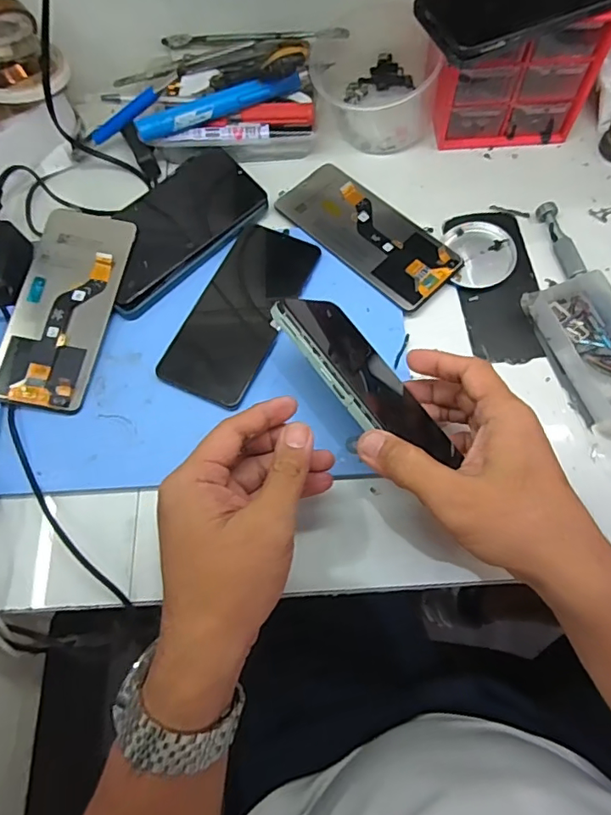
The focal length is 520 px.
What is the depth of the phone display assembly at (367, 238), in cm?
45.4
